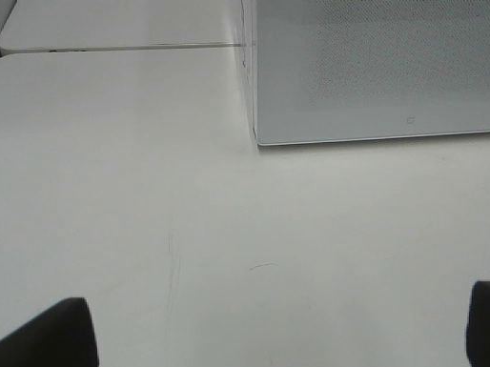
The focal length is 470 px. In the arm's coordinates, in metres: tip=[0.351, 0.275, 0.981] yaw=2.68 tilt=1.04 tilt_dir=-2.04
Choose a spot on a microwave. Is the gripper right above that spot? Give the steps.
Microwave: pixel (410, 68)
Spot straight below the gripper: below the picture
Error right in the picture ≈ 0.138 m
Error up in the picture ≈ 0.369 m
Picture right, in the arm's axes = (cos(yaw), sin(yaw)) = (cos(2.68), sin(2.68)) = (-0.895, 0.445)
Picture up, in the arm's axes = (-sin(yaw), cos(yaw)) = (-0.445, -0.895)
Move = error right × picture right + error up × picture up = 0.138 × (-0.895, 0.445) + 0.369 × (-0.445, -0.895) = (-0.288, -0.269) m
New position = tip + move = (0.351, 0.275) + (-0.288, -0.269) = (0.063, 0.006) m
Distance to move = √((-0.288)² + (-0.269)²) = 0.394 m
Lined up (within 0.02 m)? 0.394 ≥ 0.02, so no
